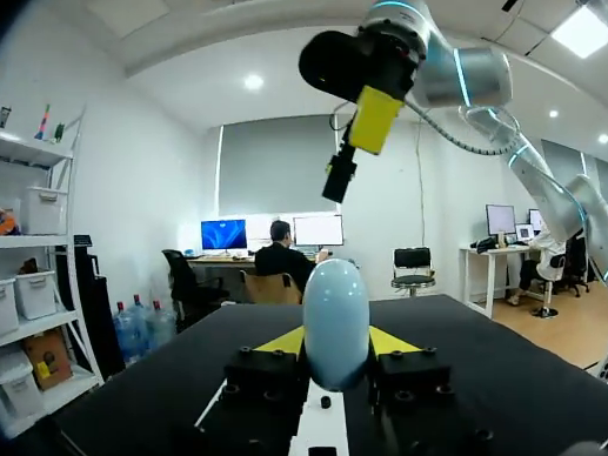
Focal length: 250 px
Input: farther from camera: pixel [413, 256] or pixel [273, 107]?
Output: pixel [273, 107]
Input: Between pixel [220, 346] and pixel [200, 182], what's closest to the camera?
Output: pixel [220, 346]
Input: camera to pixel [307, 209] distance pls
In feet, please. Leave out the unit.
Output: 9.7
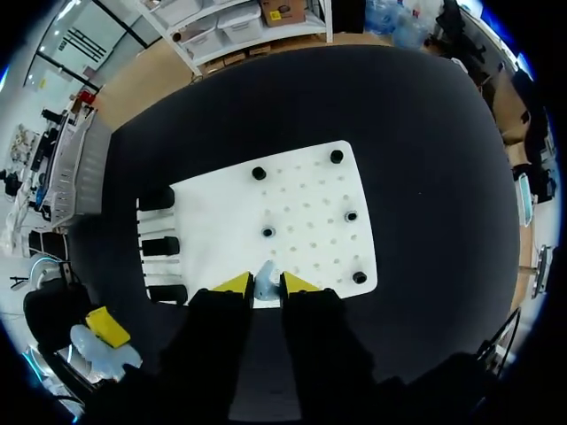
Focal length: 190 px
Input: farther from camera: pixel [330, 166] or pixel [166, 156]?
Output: pixel [166, 156]
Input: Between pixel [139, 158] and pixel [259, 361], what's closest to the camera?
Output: pixel [259, 361]
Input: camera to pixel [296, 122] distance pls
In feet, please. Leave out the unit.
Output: 0.6
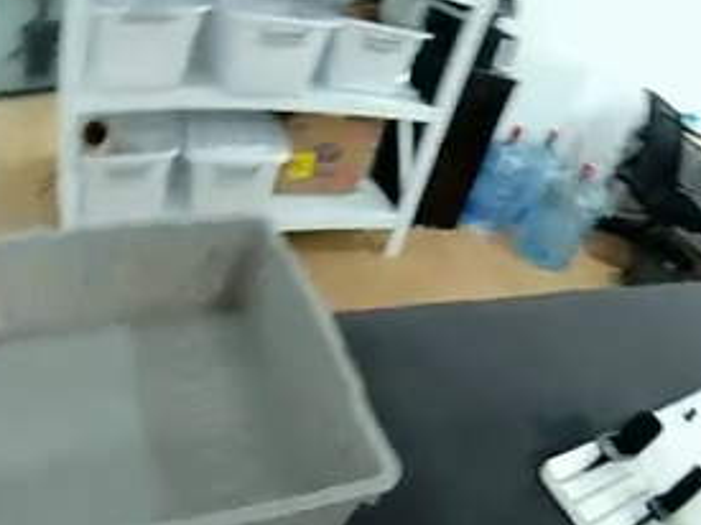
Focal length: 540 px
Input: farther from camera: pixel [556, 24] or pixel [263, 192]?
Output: pixel [556, 24]
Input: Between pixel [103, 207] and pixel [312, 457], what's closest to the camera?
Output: pixel [312, 457]
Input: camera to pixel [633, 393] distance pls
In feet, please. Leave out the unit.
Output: 1.5
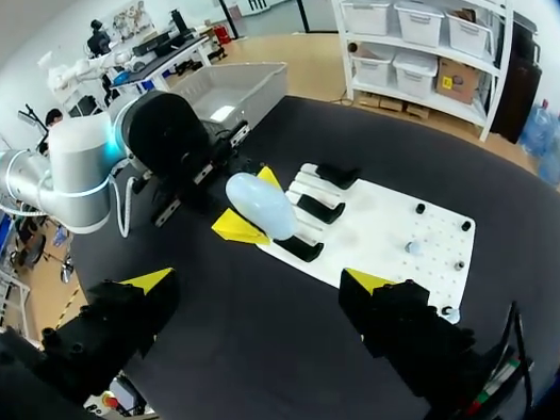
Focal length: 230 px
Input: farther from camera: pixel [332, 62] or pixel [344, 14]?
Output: pixel [332, 62]
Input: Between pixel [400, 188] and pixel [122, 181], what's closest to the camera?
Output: pixel [400, 188]
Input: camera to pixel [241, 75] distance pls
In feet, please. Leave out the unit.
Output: 1.8
